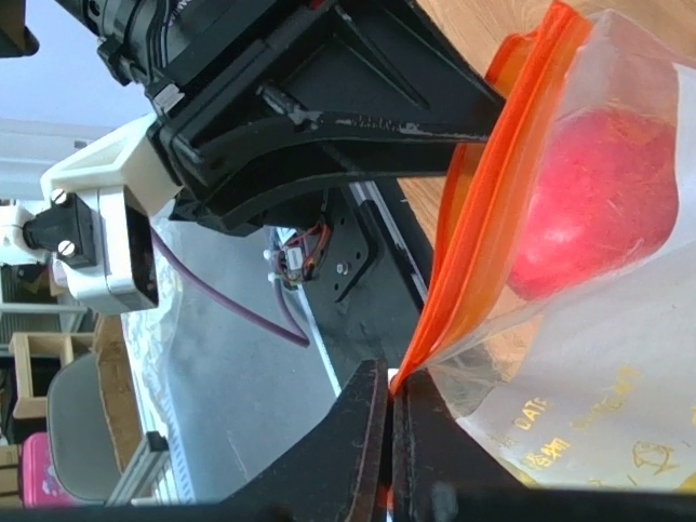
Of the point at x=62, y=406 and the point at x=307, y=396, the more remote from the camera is the point at x=62, y=406.
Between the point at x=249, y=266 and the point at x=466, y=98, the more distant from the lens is the point at x=249, y=266.
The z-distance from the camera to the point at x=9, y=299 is 430 cm.
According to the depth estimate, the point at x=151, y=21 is 27 cm from the camera.
